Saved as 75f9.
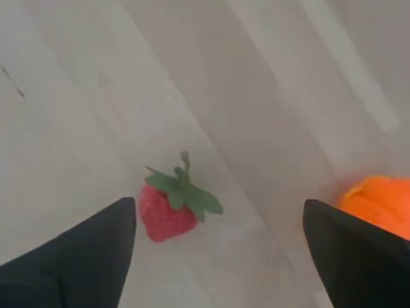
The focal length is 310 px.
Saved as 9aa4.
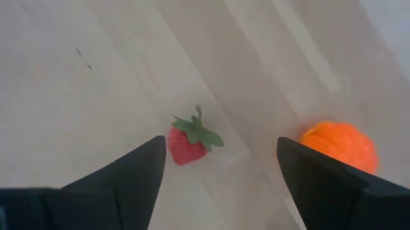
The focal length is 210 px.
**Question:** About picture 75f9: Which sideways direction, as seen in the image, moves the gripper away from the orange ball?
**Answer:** Left.

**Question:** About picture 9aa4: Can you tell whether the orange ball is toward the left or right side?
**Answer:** Right.

